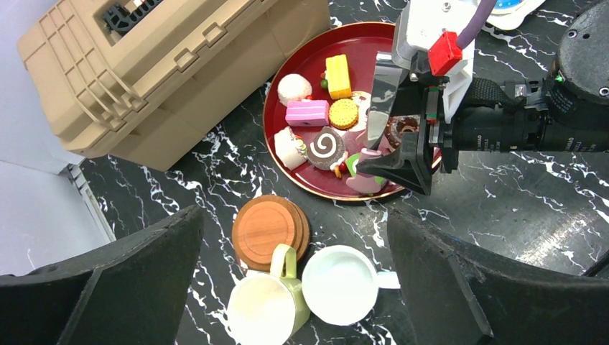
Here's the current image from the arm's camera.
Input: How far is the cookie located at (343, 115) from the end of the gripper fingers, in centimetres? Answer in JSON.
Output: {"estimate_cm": 36.5}
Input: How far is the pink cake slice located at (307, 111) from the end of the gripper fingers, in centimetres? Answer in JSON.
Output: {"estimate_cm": 36.1}
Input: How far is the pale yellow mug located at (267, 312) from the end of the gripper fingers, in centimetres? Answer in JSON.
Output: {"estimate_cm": 24.6}
